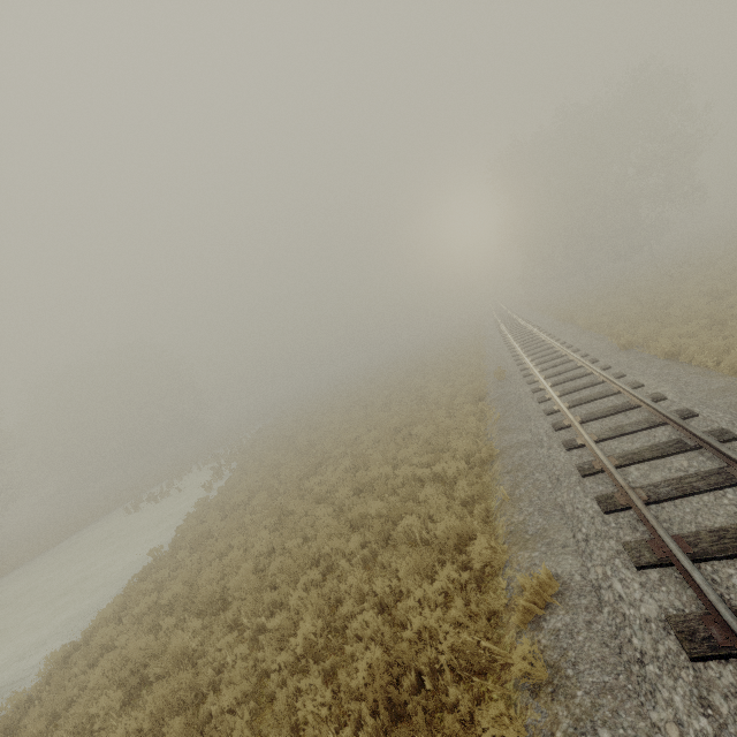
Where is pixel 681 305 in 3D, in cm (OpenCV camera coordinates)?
(1442, -290, 1700)

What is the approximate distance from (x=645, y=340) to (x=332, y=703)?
1530 centimetres

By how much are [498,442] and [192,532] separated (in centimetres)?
1180

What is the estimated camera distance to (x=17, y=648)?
13016 mm

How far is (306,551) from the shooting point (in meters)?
9.33

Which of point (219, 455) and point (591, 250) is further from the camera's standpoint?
point (591, 250)

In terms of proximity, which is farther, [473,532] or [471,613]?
[473,532]

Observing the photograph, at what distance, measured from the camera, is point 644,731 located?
10.8ft

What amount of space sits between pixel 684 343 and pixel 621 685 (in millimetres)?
12500

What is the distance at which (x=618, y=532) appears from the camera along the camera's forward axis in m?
5.36

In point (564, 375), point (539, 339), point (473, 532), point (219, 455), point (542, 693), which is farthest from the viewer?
point (219, 455)

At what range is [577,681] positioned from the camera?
3900 millimetres

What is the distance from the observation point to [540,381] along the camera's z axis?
13375 millimetres

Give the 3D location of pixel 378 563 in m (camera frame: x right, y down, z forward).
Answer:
(0.21, 4.25, 8.03)

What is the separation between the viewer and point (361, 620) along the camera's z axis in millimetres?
6328

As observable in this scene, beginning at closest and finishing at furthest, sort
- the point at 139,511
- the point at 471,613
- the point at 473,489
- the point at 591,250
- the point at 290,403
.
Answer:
the point at 471,613 → the point at 473,489 → the point at 139,511 → the point at 591,250 → the point at 290,403

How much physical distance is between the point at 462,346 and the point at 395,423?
1750cm

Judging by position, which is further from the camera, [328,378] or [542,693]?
[328,378]

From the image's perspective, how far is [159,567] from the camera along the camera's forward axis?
1278cm
